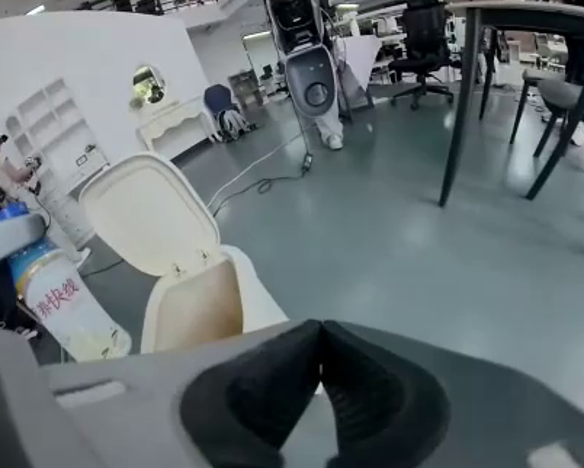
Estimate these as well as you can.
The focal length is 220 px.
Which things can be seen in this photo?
An open cream bin, a bottle with red Chinese characters, chairs, tables, a white shelf, a mirror, cables and a black gripper are in view.
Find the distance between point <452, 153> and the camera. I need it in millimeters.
I'd say 611 mm.
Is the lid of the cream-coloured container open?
Yes, it's open.
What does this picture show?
A gripper's view of an indoor workspace with a grey-green floor, where a cream bin stands open beside a labelled bottle, with furniture and equipment behind.
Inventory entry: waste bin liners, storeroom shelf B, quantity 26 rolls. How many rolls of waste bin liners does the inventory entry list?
The entry lists 26 rolls.
